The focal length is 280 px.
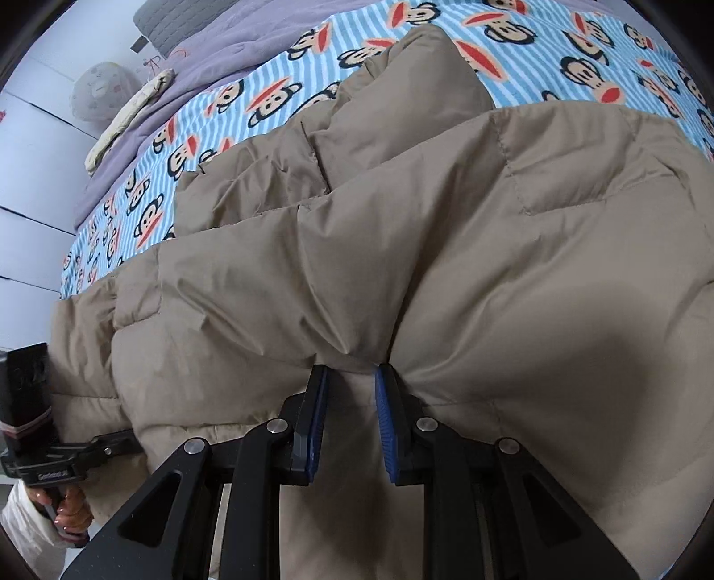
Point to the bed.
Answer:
(285, 67)

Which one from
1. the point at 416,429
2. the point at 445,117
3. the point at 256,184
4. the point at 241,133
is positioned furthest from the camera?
the point at 241,133

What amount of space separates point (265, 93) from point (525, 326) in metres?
0.37

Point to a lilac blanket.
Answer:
[214, 49]

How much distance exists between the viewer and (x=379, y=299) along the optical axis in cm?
10.0

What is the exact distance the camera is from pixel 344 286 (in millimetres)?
100

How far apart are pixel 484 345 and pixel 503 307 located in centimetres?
1.4

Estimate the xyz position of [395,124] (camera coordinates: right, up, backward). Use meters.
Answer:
(0.021, 0.082, -0.104)

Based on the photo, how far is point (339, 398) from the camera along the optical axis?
0.11 metres

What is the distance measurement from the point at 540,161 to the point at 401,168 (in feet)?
0.20

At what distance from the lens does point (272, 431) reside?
0.07 m

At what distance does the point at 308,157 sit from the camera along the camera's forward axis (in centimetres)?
12.5

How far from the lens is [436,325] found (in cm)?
9.6

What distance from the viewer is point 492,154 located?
0.09 m

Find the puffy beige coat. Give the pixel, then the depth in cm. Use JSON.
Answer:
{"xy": [446, 223], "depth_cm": 9.4}

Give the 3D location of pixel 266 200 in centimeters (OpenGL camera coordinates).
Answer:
(-4.4, 5.6, -13.4)

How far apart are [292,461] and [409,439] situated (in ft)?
0.10

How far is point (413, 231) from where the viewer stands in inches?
3.57

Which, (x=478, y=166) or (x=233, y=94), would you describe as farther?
(x=233, y=94)

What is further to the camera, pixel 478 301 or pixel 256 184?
pixel 256 184
